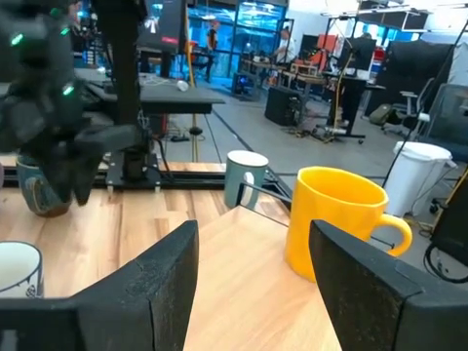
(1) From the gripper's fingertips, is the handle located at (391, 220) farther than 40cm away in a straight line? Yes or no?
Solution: No.
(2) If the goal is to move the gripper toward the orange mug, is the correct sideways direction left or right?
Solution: Right.
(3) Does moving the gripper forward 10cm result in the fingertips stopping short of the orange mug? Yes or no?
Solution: Yes.
